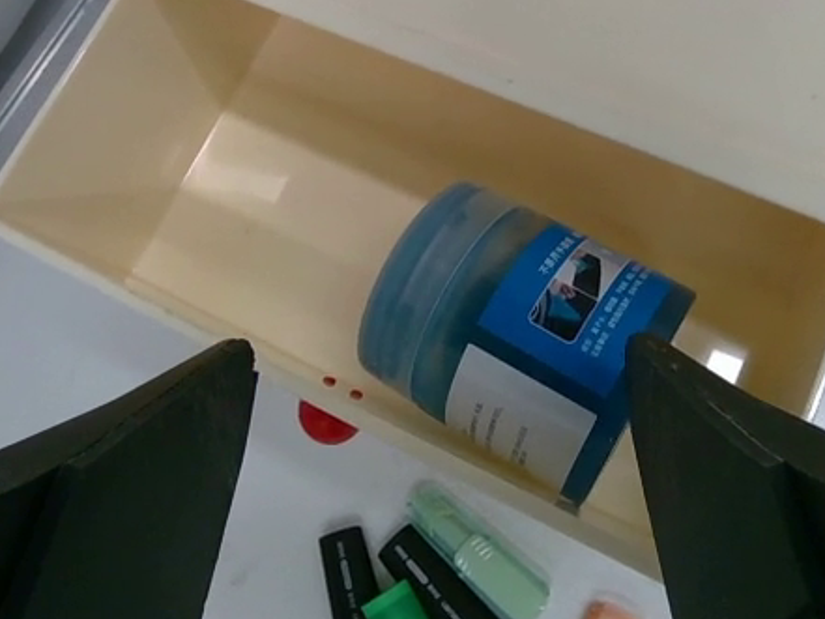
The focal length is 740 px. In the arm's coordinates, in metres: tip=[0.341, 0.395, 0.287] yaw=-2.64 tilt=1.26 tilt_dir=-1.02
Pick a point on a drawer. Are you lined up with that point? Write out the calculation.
Drawer: at (229, 161)
Spot straight below the gripper: (461, 379)
Error right in the image ~ -0.103 m
Error up in the image ~ 0.104 m
Image right, in the arm's axes = (cos(yaw), sin(yaw)) = (cos(-2.64), sin(-2.64)) = (-0.877, -0.481)
Image up, in the arm's axes = (-sin(yaw), cos(yaw)) = (0.481, -0.877)
Move = error right * image right + error up * image up = -0.103 * (-0.877, -0.481) + 0.104 * (0.481, -0.877) = (0.140, -0.042) m
New position = tip + move = (0.341, 0.395) + (0.140, -0.042) = (0.481, 0.353) m
Distance to move = sqrt(0.140**2 + (-0.042)**2) = 0.146 m
Lined up (within 0.02 m)? 0.146 >= 0.02, so no
